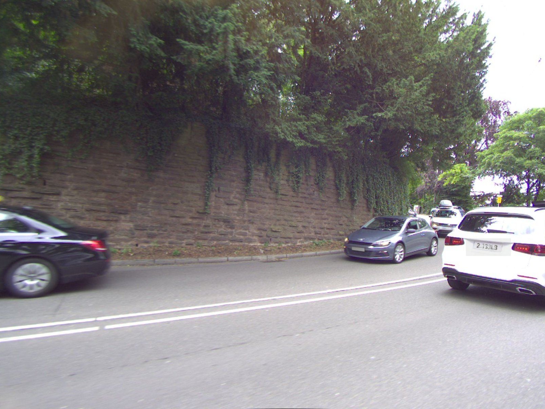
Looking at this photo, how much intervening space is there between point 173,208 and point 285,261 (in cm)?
359

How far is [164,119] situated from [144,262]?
385 cm

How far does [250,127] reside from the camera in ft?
34.1

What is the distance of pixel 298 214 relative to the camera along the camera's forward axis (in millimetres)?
12195

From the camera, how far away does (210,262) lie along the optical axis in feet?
30.4

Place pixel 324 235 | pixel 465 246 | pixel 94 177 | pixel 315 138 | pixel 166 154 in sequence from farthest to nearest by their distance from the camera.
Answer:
pixel 324 235, pixel 315 138, pixel 166 154, pixel 94 177, pixel 465 246

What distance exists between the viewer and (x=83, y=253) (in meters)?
5.91

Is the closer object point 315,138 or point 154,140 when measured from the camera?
point 154,140

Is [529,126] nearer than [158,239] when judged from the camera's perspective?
No

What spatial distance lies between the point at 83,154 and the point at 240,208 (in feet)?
14.9

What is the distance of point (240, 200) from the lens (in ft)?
36.0

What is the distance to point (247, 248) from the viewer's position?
1066 cm

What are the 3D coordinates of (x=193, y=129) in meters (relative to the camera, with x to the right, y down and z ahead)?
(-2.40, -2.18, 10.36)

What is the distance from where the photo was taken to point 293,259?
984cm

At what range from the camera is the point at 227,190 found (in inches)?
423

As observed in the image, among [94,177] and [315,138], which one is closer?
[94,177]

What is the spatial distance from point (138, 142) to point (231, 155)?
2.73 metres

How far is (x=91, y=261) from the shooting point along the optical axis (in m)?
5.99

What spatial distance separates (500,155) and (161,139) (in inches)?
1445

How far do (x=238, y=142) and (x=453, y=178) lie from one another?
38635 millimetres

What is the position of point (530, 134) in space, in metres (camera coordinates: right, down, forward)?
(31.26, -8.10, 39.13)

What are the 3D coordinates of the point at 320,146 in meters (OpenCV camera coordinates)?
(1.82, -2.10, 12.66)

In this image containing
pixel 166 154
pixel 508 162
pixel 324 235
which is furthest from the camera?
pixel 508 162
